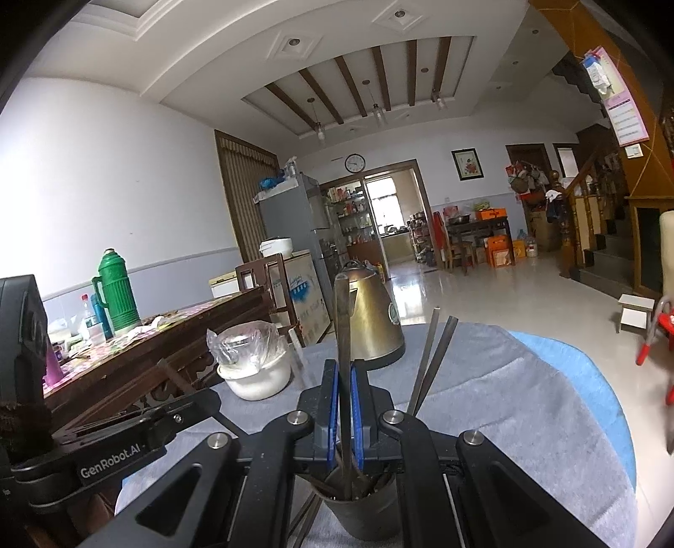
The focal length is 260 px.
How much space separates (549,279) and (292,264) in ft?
9.308

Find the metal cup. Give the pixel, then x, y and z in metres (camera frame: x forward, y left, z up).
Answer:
(362, 511), at (0.140, -0.020, -0.186)

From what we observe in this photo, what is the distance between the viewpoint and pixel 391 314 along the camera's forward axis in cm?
54.9

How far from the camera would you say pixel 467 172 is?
398.7 centimetres

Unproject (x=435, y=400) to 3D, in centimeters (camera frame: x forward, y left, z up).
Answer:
(36.3, -16.0, -20.2)

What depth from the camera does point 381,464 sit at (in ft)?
0.207

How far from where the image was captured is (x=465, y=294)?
2.694 metres

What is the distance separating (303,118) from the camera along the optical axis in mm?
3162

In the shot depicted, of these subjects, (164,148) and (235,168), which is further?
(235,168)

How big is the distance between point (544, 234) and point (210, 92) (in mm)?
5178

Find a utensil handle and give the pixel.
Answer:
(342,321)

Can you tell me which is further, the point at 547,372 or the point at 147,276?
the point at 147,276

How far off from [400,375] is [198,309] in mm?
674

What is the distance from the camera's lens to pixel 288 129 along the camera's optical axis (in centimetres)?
342.8

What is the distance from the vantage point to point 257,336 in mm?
511

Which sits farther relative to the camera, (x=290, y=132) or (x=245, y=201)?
(x=290, y=132)

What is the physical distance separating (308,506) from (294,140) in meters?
4.393

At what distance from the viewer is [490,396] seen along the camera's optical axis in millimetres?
320

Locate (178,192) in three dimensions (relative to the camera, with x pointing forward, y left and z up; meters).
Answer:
(1.858, 1.359, 0.731)
